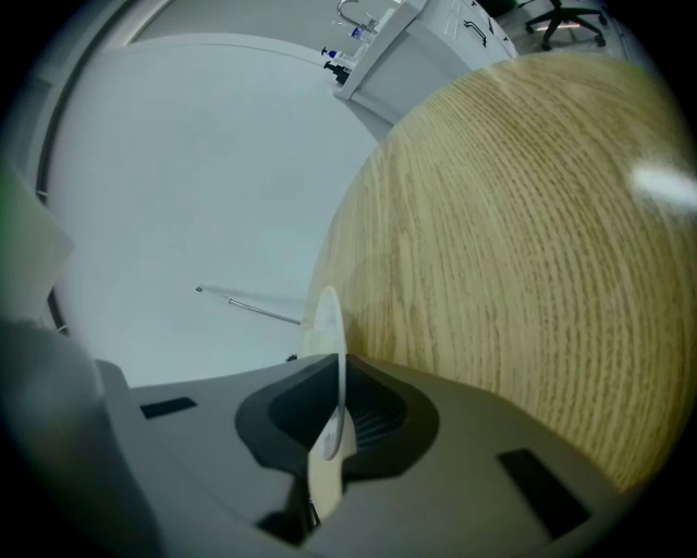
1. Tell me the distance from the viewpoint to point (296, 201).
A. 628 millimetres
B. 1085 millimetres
A
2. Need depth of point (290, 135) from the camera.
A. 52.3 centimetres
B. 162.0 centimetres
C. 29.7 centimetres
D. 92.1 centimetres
A
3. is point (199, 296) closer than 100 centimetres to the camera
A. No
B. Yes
B
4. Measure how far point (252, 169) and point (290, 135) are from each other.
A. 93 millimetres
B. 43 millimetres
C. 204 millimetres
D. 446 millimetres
C
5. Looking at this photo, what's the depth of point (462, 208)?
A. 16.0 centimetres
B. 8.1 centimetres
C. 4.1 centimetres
B
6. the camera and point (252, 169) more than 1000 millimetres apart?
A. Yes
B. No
B
